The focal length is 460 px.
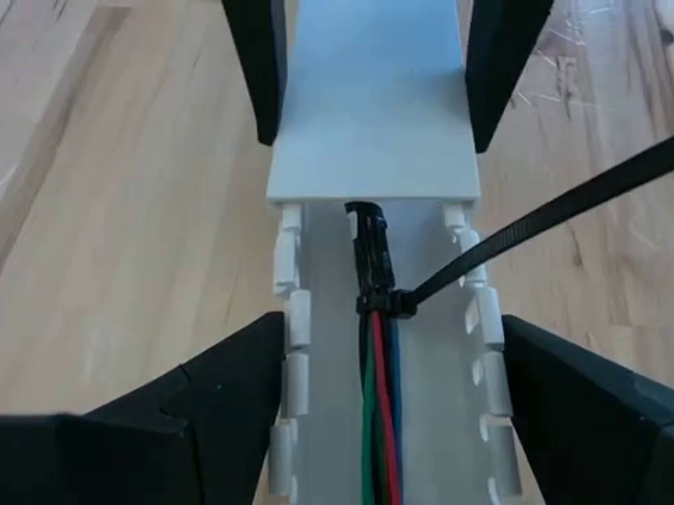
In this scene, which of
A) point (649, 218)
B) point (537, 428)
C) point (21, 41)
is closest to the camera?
point (537, 428)

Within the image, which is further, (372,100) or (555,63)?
(555,63)

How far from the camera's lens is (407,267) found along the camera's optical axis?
146 mm

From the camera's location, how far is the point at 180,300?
0.519 feet

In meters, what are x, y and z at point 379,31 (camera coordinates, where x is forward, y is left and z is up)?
(0.145, -0.014, 0.071)

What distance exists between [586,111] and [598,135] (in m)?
0.012

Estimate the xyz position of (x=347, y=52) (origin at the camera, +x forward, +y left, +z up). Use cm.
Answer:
(14.1, -0.3, 6.2)

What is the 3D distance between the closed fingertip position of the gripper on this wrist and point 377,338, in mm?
8

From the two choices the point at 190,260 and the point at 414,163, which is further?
the point at 190,260

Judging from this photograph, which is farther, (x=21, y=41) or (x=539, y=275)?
(x=21, y=41)

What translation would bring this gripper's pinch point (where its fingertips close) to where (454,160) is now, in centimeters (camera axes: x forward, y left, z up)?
(1.4, -1.8, 4.5)

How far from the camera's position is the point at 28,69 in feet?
0.691

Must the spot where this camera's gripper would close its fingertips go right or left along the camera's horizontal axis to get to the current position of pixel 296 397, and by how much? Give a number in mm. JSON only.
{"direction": "left", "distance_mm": 22}

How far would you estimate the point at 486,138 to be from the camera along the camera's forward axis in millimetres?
133

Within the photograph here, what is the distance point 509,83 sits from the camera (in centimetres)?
12.4

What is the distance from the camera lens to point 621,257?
151 millimetres

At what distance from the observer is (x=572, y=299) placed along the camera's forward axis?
0.147 m

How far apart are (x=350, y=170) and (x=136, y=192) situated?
0.323 ft

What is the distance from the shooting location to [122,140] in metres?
0.189

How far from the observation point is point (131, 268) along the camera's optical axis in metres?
0.165

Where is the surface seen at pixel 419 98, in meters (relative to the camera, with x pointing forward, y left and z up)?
(0.132, -0.024, 0.045)

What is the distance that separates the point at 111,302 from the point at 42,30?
15.1 cm

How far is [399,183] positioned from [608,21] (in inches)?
5.93

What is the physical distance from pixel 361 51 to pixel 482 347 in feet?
0.317

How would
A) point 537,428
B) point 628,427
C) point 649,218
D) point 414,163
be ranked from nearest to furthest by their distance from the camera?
1. point 628,427
2. point 537,428
3. point 414,163
4. point 649,218

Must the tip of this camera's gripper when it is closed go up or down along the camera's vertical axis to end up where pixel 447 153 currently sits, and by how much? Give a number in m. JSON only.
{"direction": "up", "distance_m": 0.047}

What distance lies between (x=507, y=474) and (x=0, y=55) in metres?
0.267
